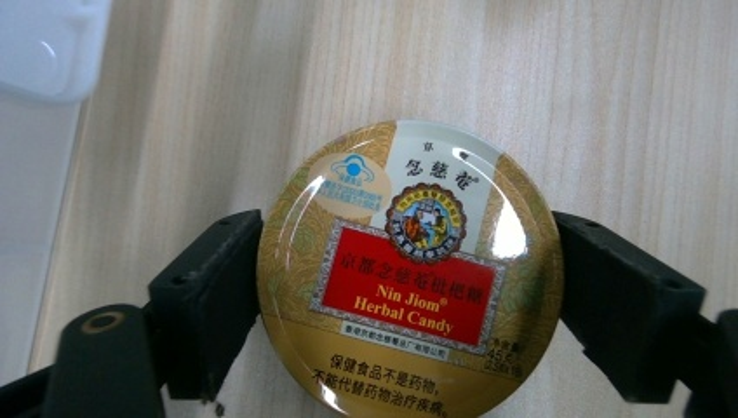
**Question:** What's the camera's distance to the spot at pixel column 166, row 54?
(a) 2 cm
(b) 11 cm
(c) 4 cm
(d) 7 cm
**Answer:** (b)

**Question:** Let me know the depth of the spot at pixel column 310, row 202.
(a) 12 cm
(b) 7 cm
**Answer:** (b)

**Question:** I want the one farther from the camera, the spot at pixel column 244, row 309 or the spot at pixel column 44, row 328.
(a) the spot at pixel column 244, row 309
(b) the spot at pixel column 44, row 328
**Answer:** (b)

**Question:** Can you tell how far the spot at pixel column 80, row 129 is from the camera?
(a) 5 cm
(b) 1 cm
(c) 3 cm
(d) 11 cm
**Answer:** (d)

